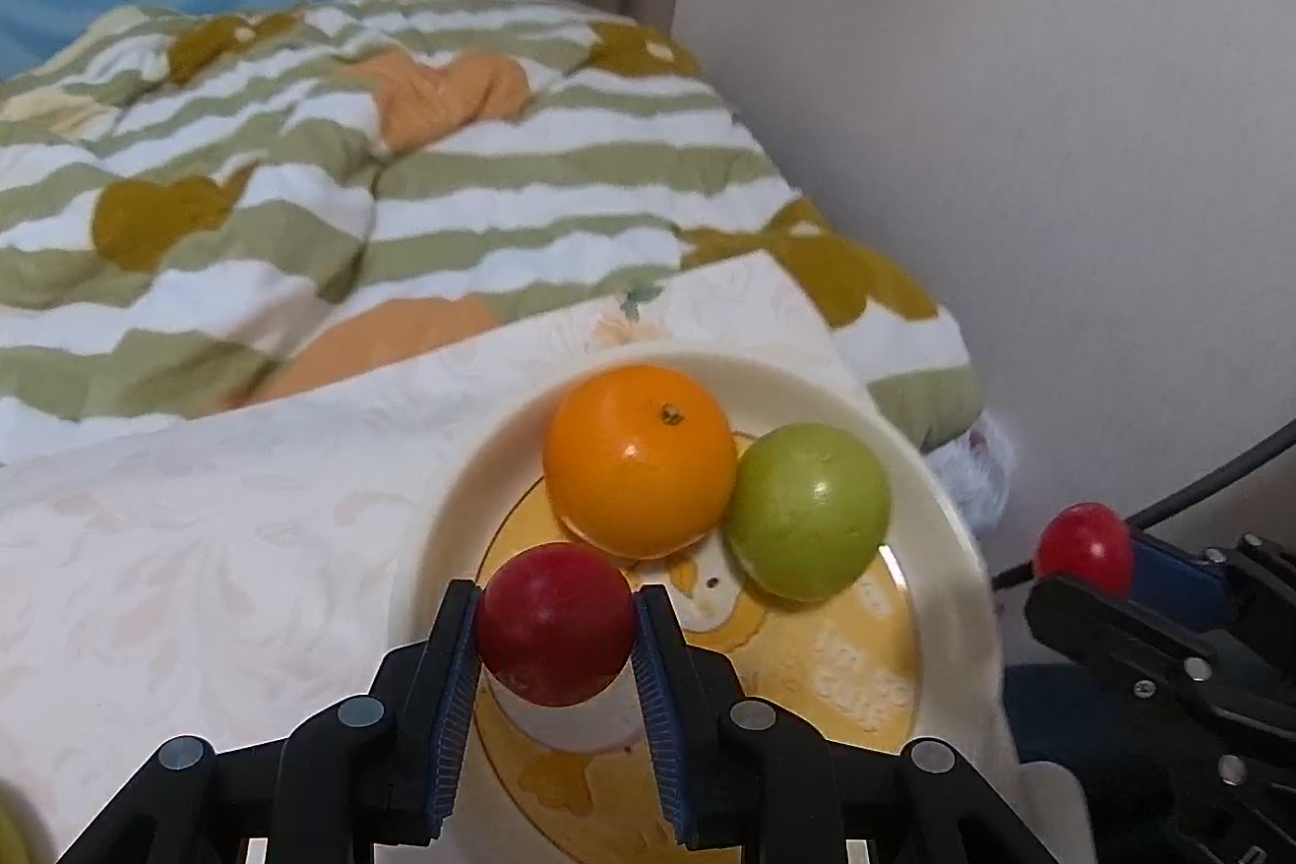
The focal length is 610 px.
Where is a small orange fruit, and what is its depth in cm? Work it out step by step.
Pixel: (642, 453)
Edge pixels: (640, 364), (640, 559)
Span in pixels = 559 - 364 = 195 px
Actual span ≈ 5.6 cm
Distance from the camera = focal length × actual span / span in pixels = 610 × 5.6 / 195 = 17.5 cm
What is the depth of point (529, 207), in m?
0.56
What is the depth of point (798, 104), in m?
0.78
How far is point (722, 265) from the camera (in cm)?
26.8
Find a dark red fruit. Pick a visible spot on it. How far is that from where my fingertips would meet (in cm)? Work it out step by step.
Where the fingertips would meet: pixel (558, 603), depth ≈ 13.1 cm
Dark red fruit: pixel (554, 617), depth ≈ 10.4 cm
Forward = object depth - fingertip depth = 10.4 - 13.1 = -2.7 cm
Right of the fingertips ≈ -0.1 cm
Down from the fingertips ≈ -0.4 cm
Total distance = √(forward² + right² + down²) = √((-2.7)² + (-0.1)² + (-0.4)²) = 2.7 cm
